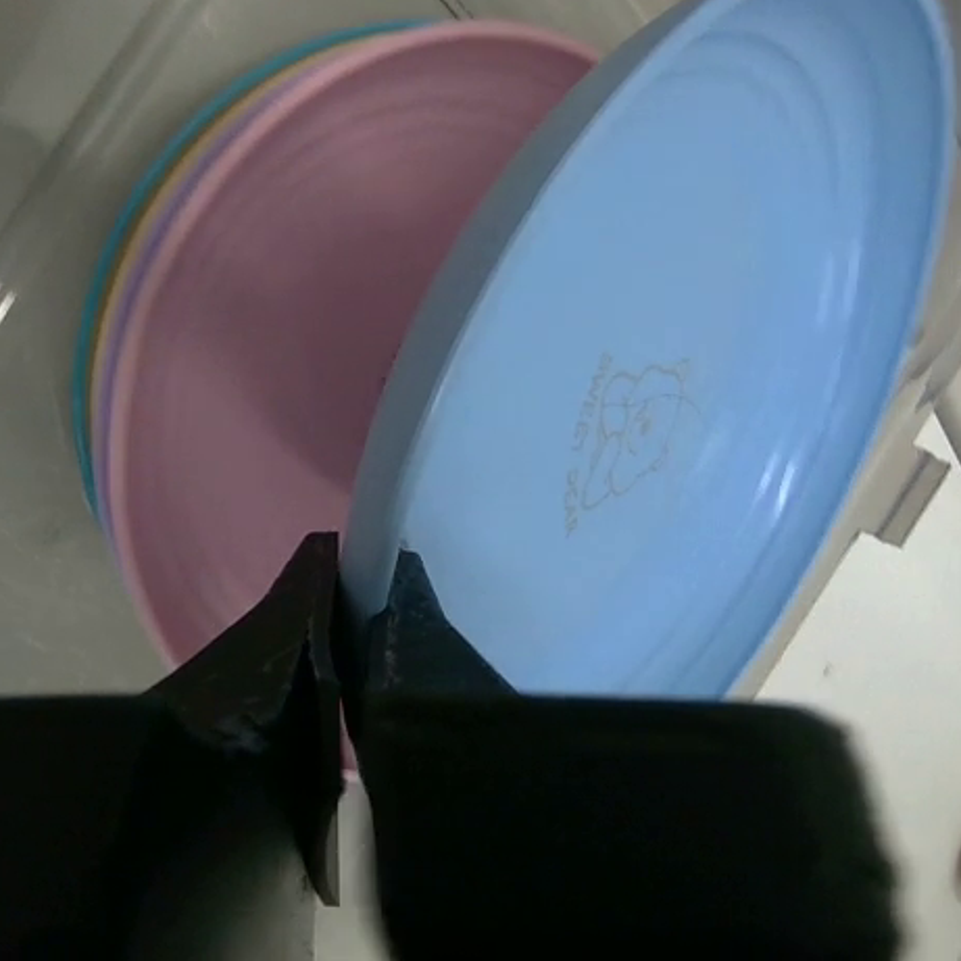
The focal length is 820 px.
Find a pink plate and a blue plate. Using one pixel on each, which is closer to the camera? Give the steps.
Pink plate: pixel (284, 284), depth ≈ 20.4 cm
Blue plate: pixel (645, 372), depth ≈ 17.9 cm
Comparison: 17.9 < 20.4
Closer to the camera: blue plate
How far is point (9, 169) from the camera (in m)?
0.201
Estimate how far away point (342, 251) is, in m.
0.210
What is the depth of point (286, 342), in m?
0.210
